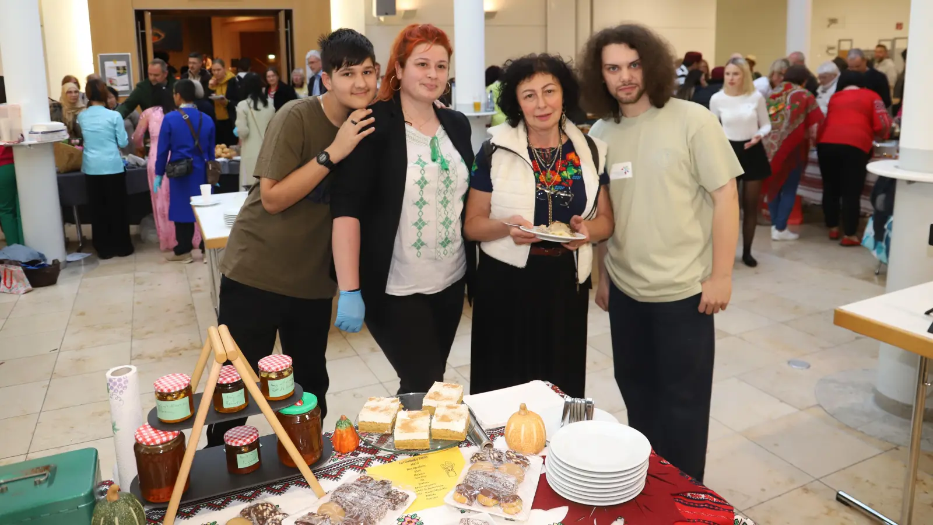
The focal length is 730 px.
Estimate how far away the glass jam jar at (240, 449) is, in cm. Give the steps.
Edge pixels: (242, 425), (242, 473)
Real size ≈ 9.3 cm
Size in pixels = 473 − 425 = 48 px
Distance = focal length × real size ÷ size in pixels = 730 × 9.3 ÷ 48 = 141.4 cm
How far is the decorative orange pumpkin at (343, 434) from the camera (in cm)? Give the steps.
Edge pixels: (344, 414), (344, 454)
Real size ≈ 8.3 cm
Size in pixels = 454 − 414 = 40 px
Distance = focal length × real size ÷ size in pixels = 730 × 8.3 ÷ 40 = 151.5 cm
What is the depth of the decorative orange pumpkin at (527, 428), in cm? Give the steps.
Edge pixels: (523, 403), (523, 454)
Real size ≈ 10.9 cm
Size in pixels = 454 − 403 = 51 px
Distance = focal length × real size ÷ size in pixels = 730 × 10.9 ÷ 51 = 156.0 cm
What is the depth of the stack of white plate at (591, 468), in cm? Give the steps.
Edge pixels: (545, 463), (648, 463)
Real size ≈ 19.7 cm
Size in pixels = 648 − 545 = 103 px
Distance = focal length × real size ÷ size in pixels = 730 × 19.7 ÷ 103 = 139.6 cm
